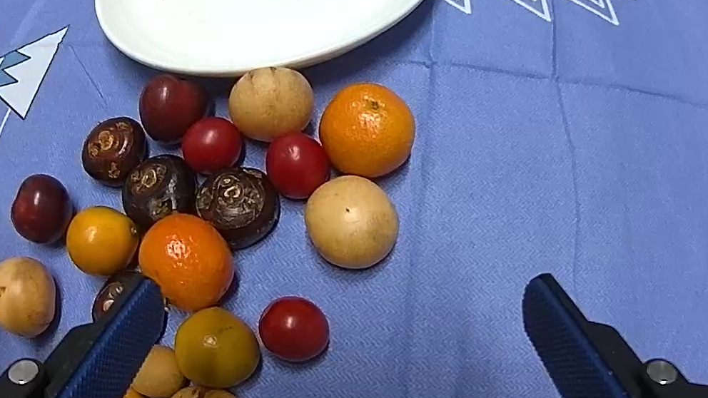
Q: I'm curious, is the orange at (366, 123) wider than 98 millimetres?
A: No.
Q: Horizontal direction for moving the blue patterned cloth at (599, 140) to the orange at (366, 123)? (left/right)
A: Left.
